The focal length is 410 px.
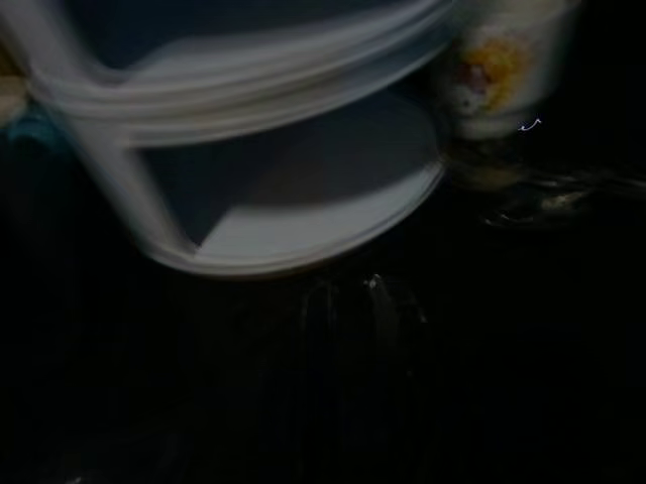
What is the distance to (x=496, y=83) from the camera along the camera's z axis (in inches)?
11.20

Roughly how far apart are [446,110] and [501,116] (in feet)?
0.126

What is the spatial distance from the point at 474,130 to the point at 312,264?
16.6 cm

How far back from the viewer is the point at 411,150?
0.895 feet

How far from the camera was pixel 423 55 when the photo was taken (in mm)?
186

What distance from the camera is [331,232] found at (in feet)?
0.783

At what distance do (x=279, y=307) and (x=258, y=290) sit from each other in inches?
0.71

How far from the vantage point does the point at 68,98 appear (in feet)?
0.543

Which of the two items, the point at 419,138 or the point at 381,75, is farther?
the point at 419,138

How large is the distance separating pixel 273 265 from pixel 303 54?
4.46 inches

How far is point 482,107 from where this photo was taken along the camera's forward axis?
0.981 feet

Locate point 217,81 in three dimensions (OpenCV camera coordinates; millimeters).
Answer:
(-45, -66, 170)

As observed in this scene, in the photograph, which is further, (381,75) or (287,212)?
(287,212)

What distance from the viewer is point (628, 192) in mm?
241

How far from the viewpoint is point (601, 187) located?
0.804 ft

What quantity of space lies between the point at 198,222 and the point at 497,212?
0.178 m

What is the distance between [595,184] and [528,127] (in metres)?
0.074

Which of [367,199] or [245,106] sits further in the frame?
[367,199]

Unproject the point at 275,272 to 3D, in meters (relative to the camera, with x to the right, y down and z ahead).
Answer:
(-0.029, 0.018, 0.233)

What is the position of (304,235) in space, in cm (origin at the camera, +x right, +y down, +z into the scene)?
(-1.3, -0.3, 24.0)

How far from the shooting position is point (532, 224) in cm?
23.8
